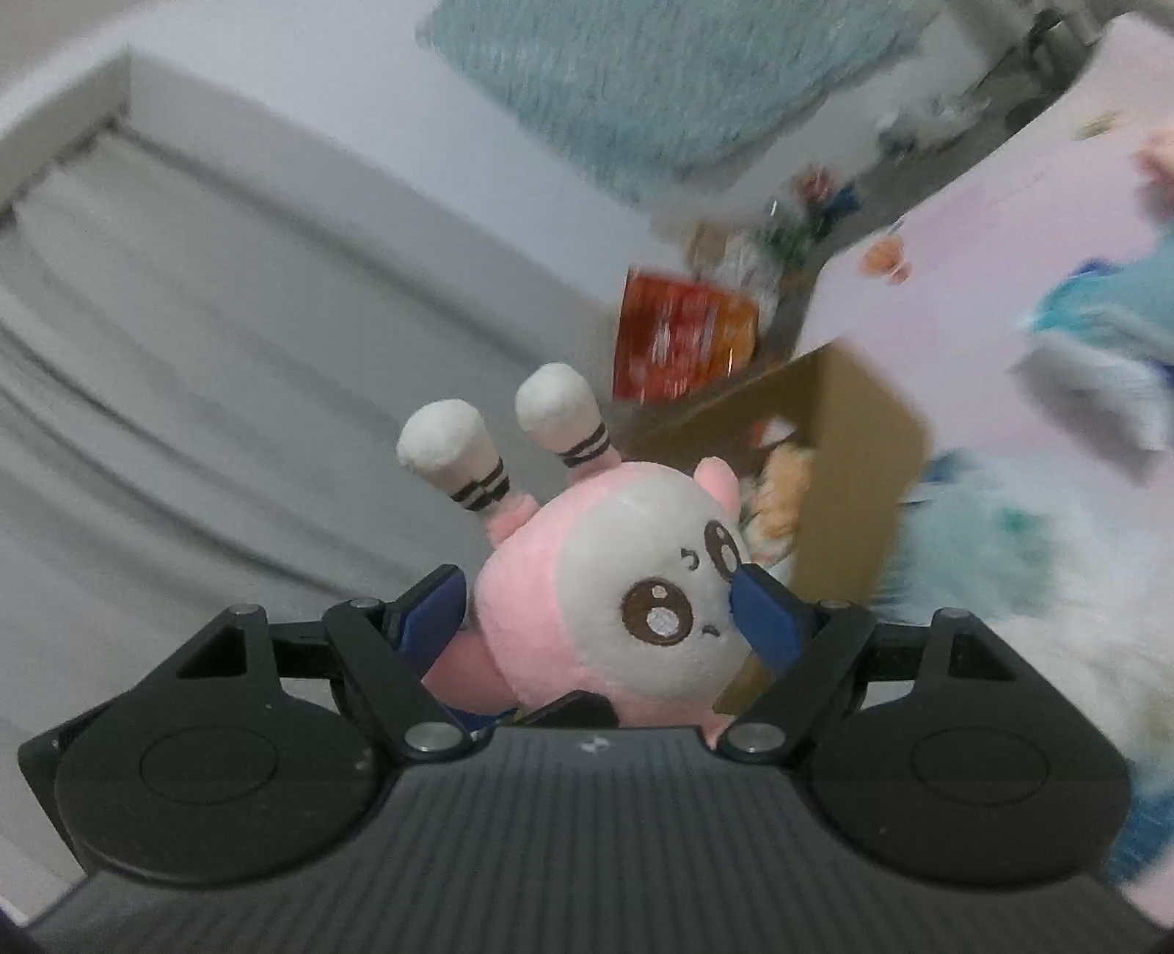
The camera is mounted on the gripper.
**would the red snack bag be more than 0.8 m across
A. Yes
B. No**
B

**How far back from the lens is the red snack bag?
A. 1.6 m
B. 1.0 m**
A

